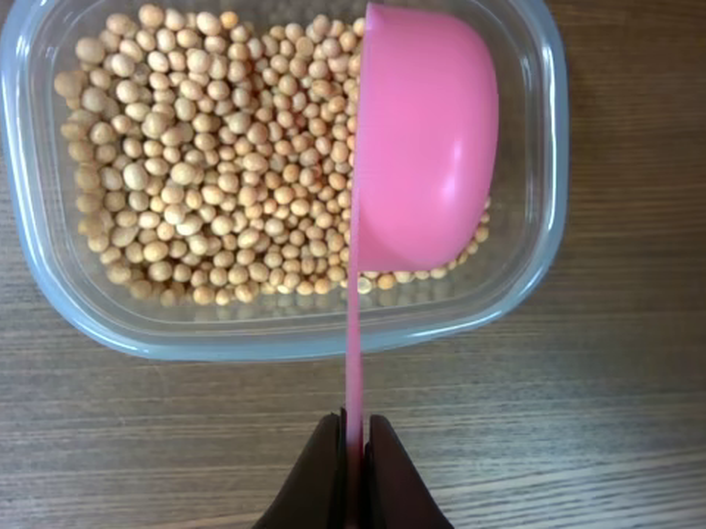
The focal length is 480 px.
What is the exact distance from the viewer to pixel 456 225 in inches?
4.43

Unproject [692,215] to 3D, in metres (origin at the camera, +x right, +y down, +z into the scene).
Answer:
(0.172, -0.025, 0.239)

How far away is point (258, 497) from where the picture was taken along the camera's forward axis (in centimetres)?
22.6

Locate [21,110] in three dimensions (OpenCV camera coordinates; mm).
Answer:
(-88, -41, 125)

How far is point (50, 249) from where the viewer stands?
13.1cm

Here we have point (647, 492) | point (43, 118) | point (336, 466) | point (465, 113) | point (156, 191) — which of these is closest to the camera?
point (336, 466)

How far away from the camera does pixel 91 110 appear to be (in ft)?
0.468

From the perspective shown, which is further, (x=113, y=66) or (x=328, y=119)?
(x=328, y=119)

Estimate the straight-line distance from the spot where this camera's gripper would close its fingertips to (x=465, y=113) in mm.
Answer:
72

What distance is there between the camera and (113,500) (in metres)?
0.216

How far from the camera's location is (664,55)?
0.738 ft

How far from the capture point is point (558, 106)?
0.473 ft

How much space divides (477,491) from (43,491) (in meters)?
0.205

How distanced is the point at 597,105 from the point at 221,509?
10.28 inches

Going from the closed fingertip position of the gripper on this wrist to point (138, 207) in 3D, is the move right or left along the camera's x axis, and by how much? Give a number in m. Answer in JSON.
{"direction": "left", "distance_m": 0.069}

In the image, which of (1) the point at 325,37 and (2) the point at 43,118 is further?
(1) the point at 325,37

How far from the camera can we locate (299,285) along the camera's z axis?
0.176 metres

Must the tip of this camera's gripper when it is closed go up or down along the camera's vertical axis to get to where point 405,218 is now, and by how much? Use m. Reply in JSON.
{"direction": "up", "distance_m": 0.045}

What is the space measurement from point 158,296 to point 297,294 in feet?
0.154

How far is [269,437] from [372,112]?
17.1 cm

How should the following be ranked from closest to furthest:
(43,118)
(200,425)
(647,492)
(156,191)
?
(43,118)
(156,191)
(200,425)
(647,492)

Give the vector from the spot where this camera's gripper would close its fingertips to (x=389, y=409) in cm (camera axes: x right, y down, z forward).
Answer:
(1.7, 3.5, 13.5)

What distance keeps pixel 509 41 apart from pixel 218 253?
119 millimetres

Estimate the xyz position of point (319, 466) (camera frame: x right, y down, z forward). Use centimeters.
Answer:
(-0.5, 3.0, 7.0)

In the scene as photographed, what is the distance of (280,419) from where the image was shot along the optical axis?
0.730 ft

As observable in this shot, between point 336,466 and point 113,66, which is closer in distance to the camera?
point 336,466

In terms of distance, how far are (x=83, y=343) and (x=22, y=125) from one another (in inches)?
4.32
